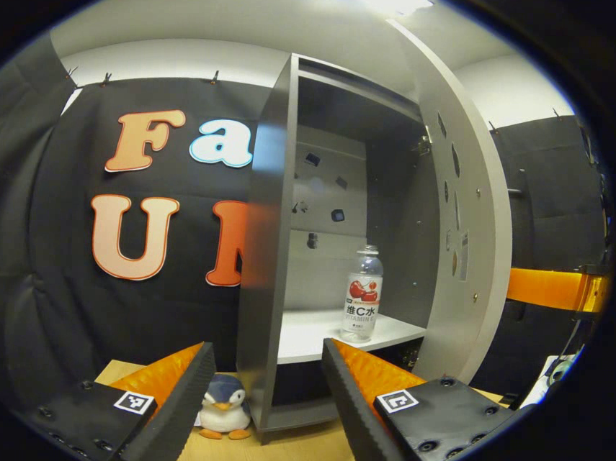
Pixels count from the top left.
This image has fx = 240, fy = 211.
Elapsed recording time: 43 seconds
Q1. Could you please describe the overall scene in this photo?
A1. A robot gripper with black and orange fingers faces an open grey cabinet that holds a bottle on a shelf. Large decorative letters hang on a dark cloth backdrop to the left, and a penguin toy sits on the floor surface beside the cabinet. An orange and black mechanical part is also visible at the right.

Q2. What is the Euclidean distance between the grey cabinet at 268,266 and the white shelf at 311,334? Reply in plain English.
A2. Close to 7.8in.

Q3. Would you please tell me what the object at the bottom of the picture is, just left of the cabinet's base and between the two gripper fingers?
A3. A penguin toy.

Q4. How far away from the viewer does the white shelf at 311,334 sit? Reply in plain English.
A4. Roughly 15.7in.

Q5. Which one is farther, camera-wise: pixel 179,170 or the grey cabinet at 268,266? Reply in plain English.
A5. Pixel 179,170 is the more distant one.

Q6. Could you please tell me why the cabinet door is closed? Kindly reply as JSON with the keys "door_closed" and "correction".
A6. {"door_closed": false, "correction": "The cabinet door is actually open, swung out to the right."}

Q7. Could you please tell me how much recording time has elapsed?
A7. The elapsed recording time is 43 seconds.

